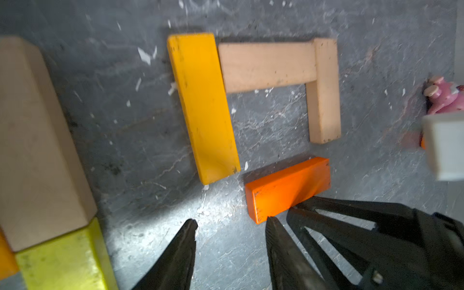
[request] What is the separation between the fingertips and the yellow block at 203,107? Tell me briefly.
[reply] Looks like 7 cm.
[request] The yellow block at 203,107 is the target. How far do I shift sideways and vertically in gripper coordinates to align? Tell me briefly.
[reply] Move 2 cm to the left and 6 cm up.
